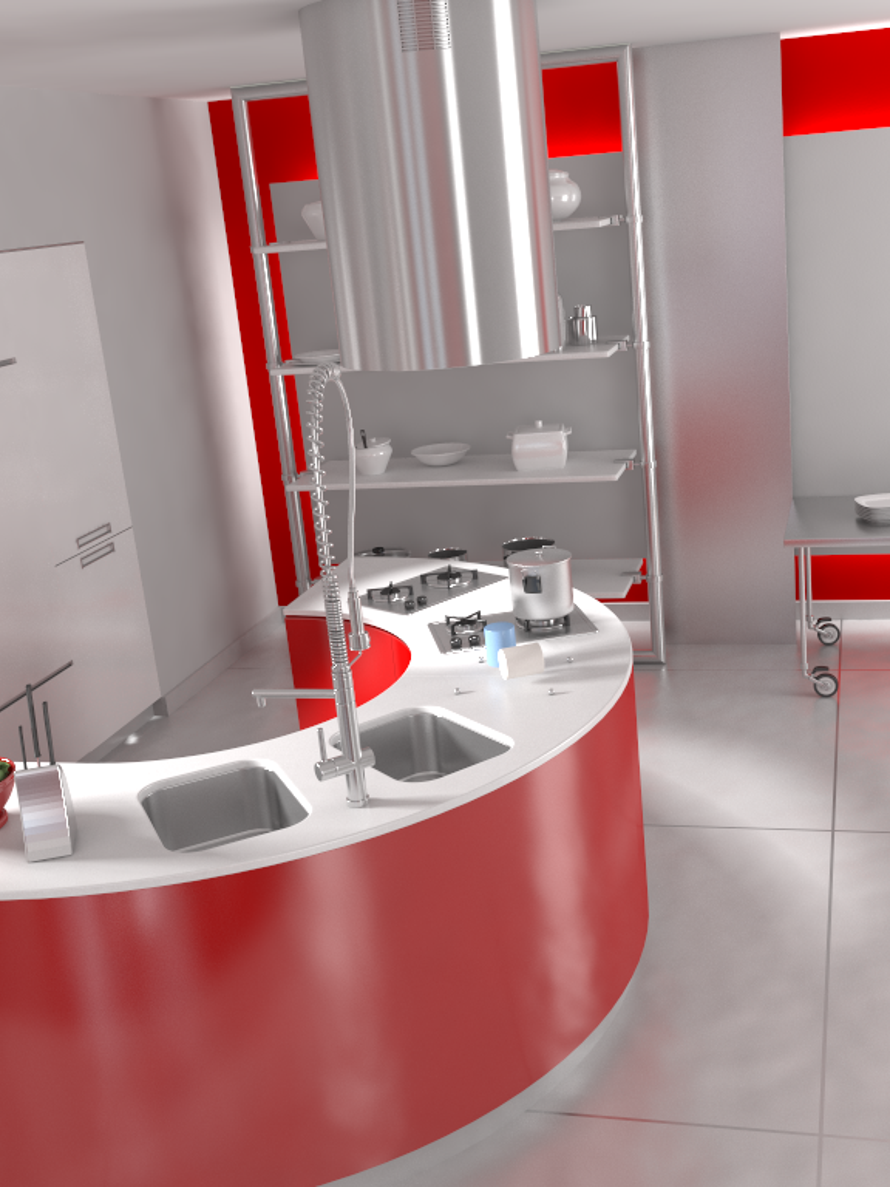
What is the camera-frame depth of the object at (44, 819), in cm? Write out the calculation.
Edge pixels: (39, 767), (53, 858)
Actual size parallel to the image plane ≈ 19.0 cm
Apparent size = √((53 − 39)² + (858 − 767)²) = 92 px
Focal length ≈ 1370 px
Distance = focal length × actual size ÷ apparent size = 1370 × 19.0 ÷ 92 = 282.9 cm
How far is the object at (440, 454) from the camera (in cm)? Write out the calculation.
Edge pixels: (411, 453), (470, 447)
Actual size parallel to the image plane ≈ 26.9 cm
Apparent size = √((470 − 411)² + (453 − 447)²) = 59 px
Distance = focal length × actual size ÷ apparent size = 1370 × 26.9 ÷ 59 = 624.6 cm
